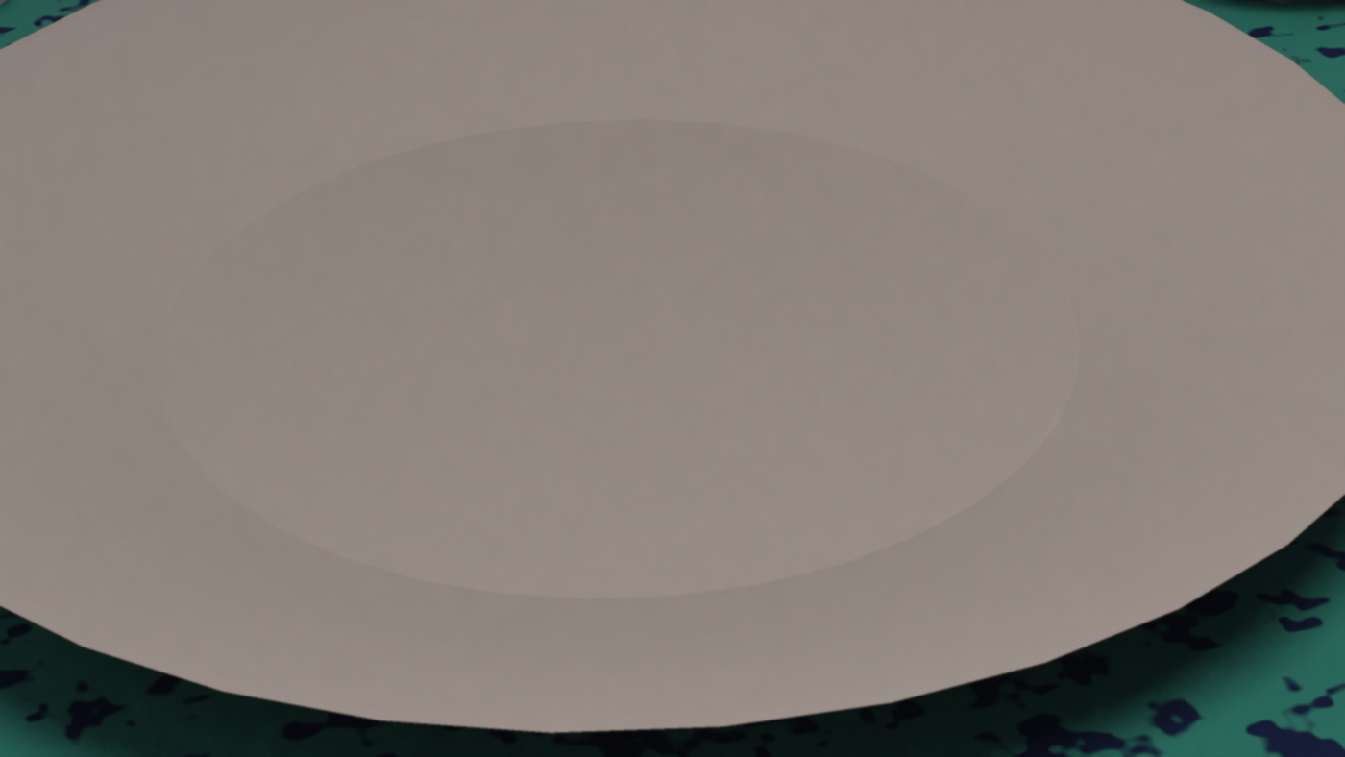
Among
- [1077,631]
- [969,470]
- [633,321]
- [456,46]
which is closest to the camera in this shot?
[1077,631]

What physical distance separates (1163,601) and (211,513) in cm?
12.4

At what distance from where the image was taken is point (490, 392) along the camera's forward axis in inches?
20.51

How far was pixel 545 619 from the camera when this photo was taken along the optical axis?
0.47 meters

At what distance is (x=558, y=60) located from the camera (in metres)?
0.59

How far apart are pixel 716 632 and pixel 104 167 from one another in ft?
0.48

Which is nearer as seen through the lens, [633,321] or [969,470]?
[969,470]

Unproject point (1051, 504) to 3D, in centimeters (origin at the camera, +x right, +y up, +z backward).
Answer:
(4.8, -1.6, -48.8)

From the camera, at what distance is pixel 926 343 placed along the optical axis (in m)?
0.53

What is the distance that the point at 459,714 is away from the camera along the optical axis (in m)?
0.43

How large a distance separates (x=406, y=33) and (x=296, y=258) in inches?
2.29

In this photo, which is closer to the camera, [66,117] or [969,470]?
[969,470]

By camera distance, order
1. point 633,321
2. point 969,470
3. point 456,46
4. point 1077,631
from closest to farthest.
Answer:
point 1077,631, point 969,470, point 633,321, point 456,46

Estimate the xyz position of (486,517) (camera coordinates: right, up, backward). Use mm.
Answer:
(-24, -18, -495)

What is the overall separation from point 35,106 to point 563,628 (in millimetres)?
148

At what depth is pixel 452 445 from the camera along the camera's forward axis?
51.0 cm

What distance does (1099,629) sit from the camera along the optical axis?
0.45 meters

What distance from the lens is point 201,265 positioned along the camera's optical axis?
552 mm

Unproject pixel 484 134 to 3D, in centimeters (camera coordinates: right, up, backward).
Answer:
(-2.8, 3.7, -58.4)

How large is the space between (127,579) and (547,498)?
0.197ft

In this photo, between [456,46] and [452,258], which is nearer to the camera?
[452,258]

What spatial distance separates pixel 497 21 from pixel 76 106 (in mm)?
69

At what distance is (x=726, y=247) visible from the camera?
55.3cm
